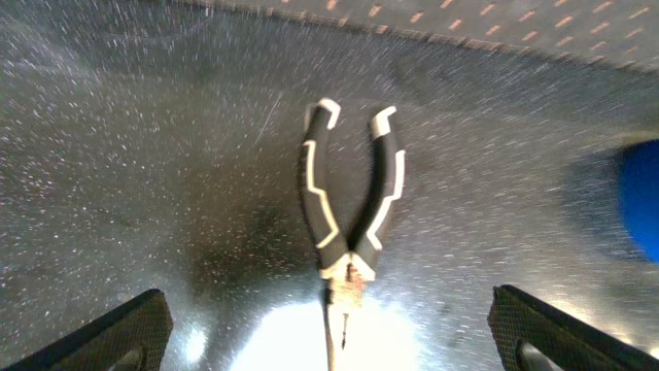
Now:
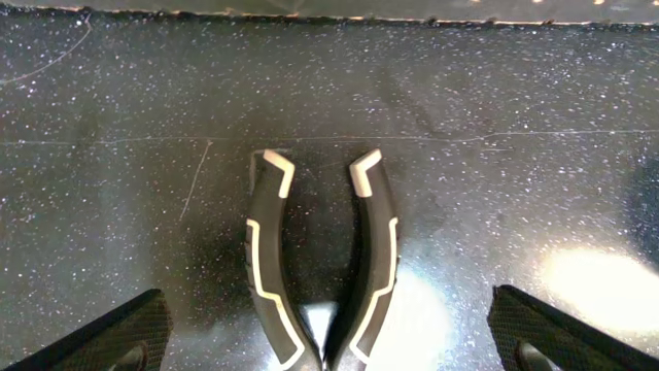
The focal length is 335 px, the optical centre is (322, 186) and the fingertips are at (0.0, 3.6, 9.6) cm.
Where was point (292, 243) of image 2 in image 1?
[329, 168]
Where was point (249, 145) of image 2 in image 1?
[306, 100]
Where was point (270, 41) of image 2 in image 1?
[325, 37]
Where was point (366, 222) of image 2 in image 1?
[381, 153]
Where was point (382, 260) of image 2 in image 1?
[392, 176]
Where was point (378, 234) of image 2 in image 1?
[389, 159]
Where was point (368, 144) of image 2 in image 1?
[384, 108]
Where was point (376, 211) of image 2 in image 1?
[388, 145]
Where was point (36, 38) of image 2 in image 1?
[179, 15]
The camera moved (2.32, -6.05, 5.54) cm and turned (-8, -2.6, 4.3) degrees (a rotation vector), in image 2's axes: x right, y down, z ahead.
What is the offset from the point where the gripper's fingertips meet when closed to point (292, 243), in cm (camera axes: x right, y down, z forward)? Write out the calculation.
Same point in image 1: (329, 168)
Lens distortion: small
Without the rotation = (329, 168) rotated by (8, 2.6, -4.3) degrees = (341, 119)
Shift in y = 119 - 243 = -124 px
Pixels from centre = 119 - 186 = -67 px
Depth = (focal length · move down - pixels from centre · move ahead) / shift = (335 · (-6.05) - (-67) · 5.54) / (-124) = (-2026.75 - (-371.18)) / (-124) = -1655.57 / (-124) = 13.4 cm
Right of the camera = (x - centre x) · depth / focal length = (292 - 322) · 13.4 / 335 = -1.2 cm
Down from the camera = (y - centre y) · depth / focal length = (243 - 186) · 13.4 / 335 = 2.3 cm
Offset = (right, down, depth) - fingertips = (-1.2, 2.3, 13.4) - (0.0, 3.6, 9.6) = (-1.2, -1.3, 3.8) cm
Between the fingers? no
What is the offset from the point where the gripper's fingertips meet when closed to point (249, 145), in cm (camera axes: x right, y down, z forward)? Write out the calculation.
Same point in image 1: (306, 100)
Lens distortion: small
Without the rotation = (306, 100) rotated by (8, 2.6, -4.3) degrees = (312, 49)
Shift in y = 49 - 145 = -96 px
Pixels from centre = 49 - 186 = -137 px
Depth = (focal length · move down - pixels from centre · move ahead) / shift = (335 · (-6.05) - (-137) · 5.54) / (-96) = (-2026.75 - (-758.98)) / (-96) = -1267.77 / (-96) = 13.2 cm
Right of the camera = (x - centre x) · depth / focal length = (249 - 322) · 13.2 / 335 = -2.9 cm
Down from the camera = (y - centre y) · depth / focal length = (145 - 186) · 13.2 / 335 = -1.6 cm
Offset = (right, down, depth) - fingertips = (-2.9, -1.6, 13.2) - (0.0, 3.6, 9.6) = (-2.9, -5.2, 3.6) cm
Between the fingers? no
